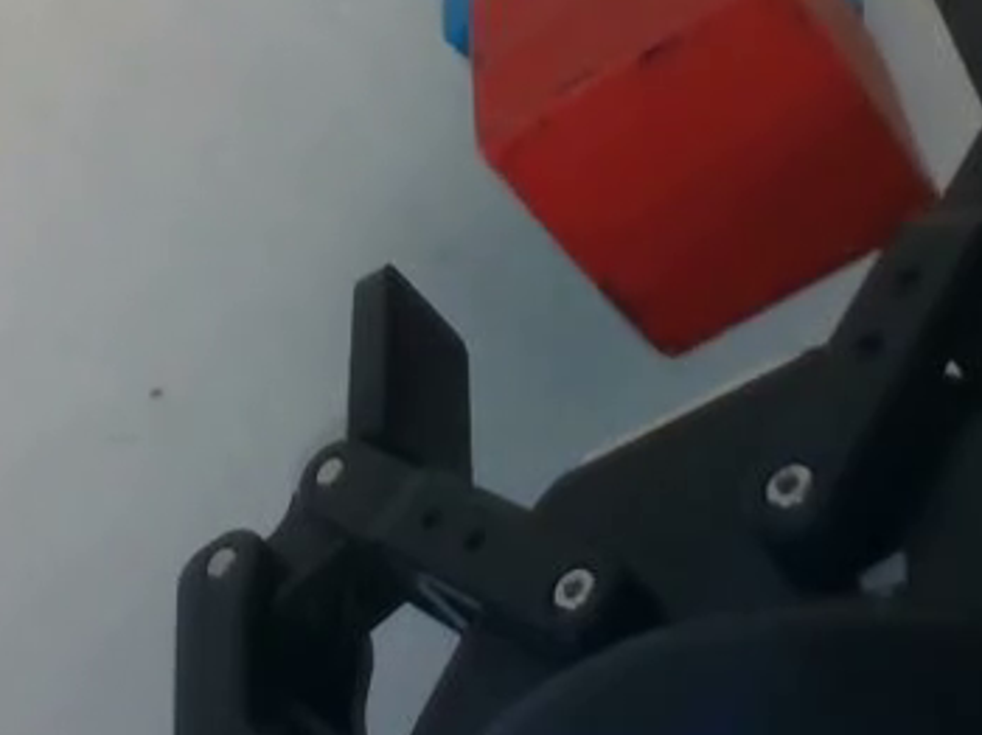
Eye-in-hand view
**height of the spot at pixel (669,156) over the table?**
Its height is 4.0 inches.

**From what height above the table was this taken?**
The camera is at 12.0 inches.

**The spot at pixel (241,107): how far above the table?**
Its height is 0.0 inches.

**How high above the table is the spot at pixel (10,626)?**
It's 0.0 inches up.

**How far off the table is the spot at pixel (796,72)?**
Its height is 4.0 inches.

